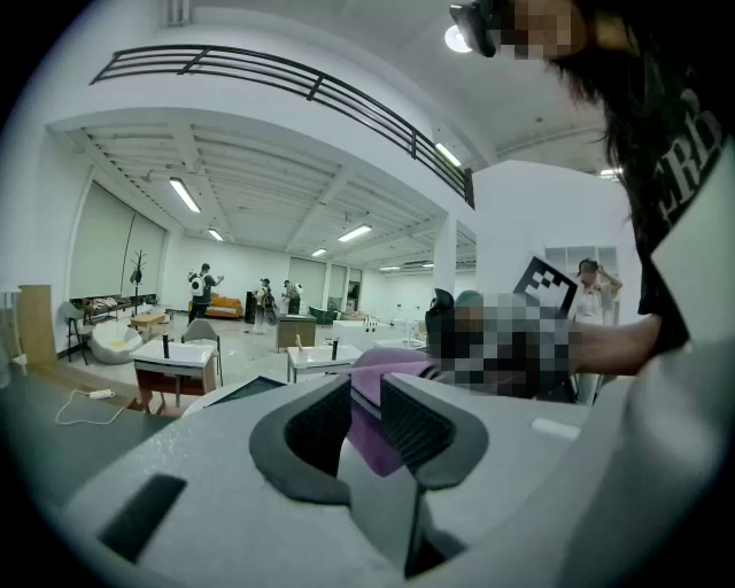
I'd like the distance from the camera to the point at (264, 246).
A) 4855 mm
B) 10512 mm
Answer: A
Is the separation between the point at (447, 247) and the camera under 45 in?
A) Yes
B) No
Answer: B
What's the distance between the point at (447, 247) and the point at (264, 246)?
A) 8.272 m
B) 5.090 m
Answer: B
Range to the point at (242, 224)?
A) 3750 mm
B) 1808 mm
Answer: A
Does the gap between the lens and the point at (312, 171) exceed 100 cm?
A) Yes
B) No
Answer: A
